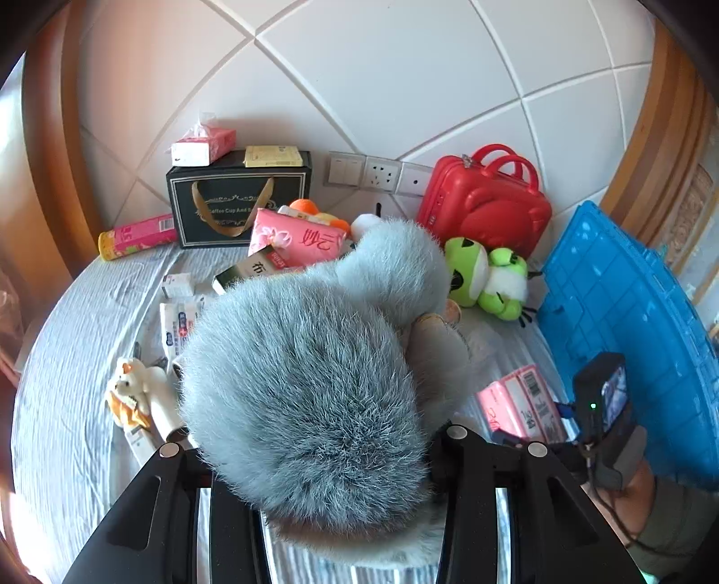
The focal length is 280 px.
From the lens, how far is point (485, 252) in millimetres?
511

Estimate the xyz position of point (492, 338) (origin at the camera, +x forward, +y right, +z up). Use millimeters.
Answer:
(497, 270, -61)

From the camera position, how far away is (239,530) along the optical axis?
1.68 inches

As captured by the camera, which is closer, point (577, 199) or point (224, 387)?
point (224, 387)

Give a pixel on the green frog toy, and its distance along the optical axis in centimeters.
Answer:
(490, 279), 50.9 centimeters

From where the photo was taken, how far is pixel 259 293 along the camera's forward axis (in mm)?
63

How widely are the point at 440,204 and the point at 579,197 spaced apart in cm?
60.6

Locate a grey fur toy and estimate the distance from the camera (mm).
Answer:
[310,387], 57 mm

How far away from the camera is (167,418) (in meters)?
0.264

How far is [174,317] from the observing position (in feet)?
1.129

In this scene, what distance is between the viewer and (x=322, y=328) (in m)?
0.062

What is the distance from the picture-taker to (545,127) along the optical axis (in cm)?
48.2

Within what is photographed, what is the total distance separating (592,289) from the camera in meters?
0.359

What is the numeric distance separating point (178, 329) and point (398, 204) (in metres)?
0.555

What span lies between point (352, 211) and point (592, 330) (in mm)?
587

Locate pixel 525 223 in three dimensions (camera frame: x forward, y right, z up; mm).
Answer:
(512, 377, 188)

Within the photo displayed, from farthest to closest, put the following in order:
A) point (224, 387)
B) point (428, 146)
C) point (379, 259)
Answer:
point (428, 146) > point (379, 259) > point (224, 387)

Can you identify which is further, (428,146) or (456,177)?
(428,146)

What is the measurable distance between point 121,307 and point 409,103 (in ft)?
2.321
